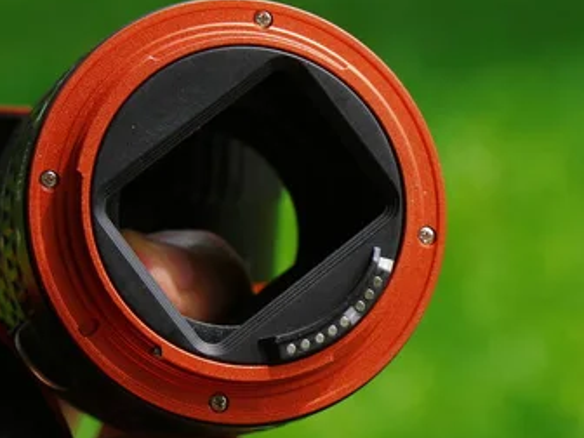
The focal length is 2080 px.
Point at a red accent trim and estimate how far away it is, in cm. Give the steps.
Location: (87, 268)
Opposite edges: (126, 28), (317, 411)
Span in pixels = √((317 - 126)² + (411 - 28)²) = 428 px
Real span ≈ 6.3 cm
Depth = focal length · real span / span in pixels = 2080 · 6.3 / 428 = 30.6 cm
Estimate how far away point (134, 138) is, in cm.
30.4
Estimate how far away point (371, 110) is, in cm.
30.9
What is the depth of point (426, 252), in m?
0.309
